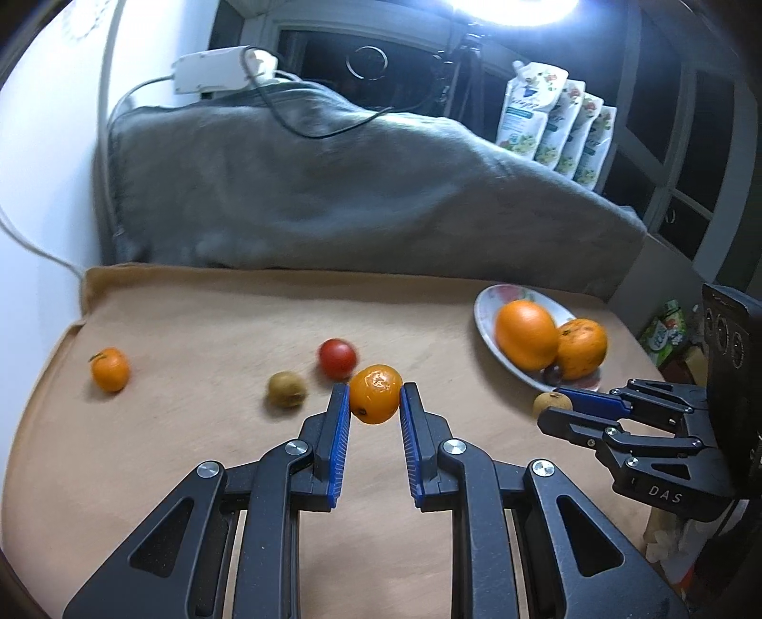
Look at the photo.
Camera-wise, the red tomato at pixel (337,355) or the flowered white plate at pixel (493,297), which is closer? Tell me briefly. The red tomato sits closer.
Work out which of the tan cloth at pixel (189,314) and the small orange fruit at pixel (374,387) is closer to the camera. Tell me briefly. The small orange fruit, it seems.
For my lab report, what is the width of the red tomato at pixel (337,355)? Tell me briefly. It measures about 3cm.
